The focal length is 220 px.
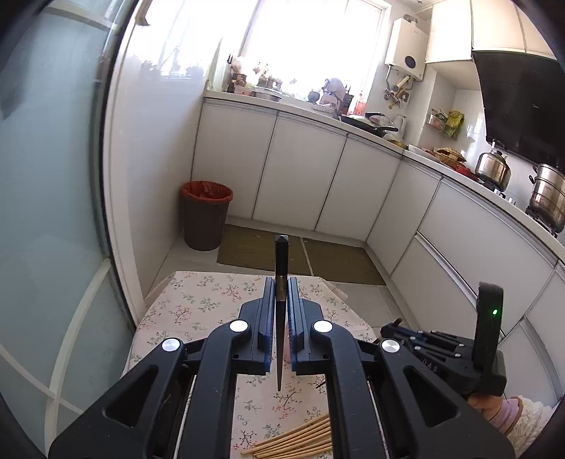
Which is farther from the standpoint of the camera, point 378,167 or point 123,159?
point 378,167

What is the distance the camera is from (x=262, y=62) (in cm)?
132.0

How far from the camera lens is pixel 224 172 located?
1155 mm

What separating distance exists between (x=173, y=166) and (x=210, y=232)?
0.37m

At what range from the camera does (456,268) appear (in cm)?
70.4

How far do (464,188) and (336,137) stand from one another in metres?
0.73

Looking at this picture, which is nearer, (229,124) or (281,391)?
(281,391)

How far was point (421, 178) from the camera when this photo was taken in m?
1.00

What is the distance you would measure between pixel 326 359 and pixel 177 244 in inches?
45.26

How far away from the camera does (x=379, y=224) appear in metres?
1.36

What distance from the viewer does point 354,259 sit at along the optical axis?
1.38 m

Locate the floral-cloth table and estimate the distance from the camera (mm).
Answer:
(198, 311), 480 mm

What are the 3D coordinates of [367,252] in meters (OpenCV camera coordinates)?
(0.614, 0.157, 1.493)

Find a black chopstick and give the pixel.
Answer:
(281, 258)

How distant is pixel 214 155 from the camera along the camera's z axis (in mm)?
1101

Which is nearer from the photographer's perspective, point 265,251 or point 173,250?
point 173,250

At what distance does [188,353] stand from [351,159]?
127.4cm

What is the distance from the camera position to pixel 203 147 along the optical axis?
1.07 meters

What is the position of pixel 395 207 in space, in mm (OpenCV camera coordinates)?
(692, -142, 1208)
